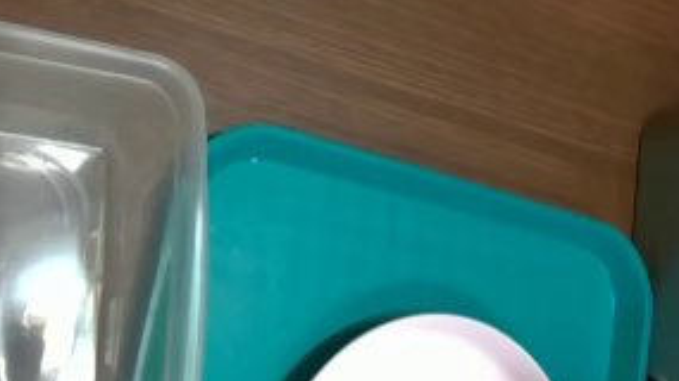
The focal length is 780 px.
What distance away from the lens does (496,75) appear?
0.469 metres

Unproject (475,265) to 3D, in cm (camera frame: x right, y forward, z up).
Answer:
(7.5, 44.0, -4.3)

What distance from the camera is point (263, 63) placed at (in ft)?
1.309

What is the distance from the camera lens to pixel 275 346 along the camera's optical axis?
1.238 feet

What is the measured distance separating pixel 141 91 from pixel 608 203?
33.0cm

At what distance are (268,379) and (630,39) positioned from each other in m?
0.328

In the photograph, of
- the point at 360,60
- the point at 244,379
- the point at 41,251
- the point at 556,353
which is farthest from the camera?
the point at 556,353

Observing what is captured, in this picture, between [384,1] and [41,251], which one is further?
[384,1]

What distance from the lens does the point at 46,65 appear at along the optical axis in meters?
0.251

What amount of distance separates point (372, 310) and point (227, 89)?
0.447 ft

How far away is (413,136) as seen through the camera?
0.436 meters

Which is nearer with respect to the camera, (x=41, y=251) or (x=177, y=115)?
(x=177, y=115)

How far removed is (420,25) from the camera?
44.8 centimetres

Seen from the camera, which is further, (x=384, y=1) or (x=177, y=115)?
(x=384, y=1)

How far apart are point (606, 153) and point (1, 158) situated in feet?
1.175

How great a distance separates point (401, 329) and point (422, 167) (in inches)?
3.42

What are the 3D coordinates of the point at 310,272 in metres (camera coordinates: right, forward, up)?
(-0.015, 0.392, -0.042)

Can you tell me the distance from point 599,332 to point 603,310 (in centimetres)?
1.4

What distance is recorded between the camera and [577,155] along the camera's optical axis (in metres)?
0.491

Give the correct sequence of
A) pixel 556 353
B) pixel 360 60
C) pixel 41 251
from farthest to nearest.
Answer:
pixel 556 353 > pixel 360 60 > pixel 41 251

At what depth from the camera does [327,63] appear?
0.417 metres

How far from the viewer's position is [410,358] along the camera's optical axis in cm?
40.5

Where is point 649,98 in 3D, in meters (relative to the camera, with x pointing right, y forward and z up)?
(0.199, 0.526, 0.058)
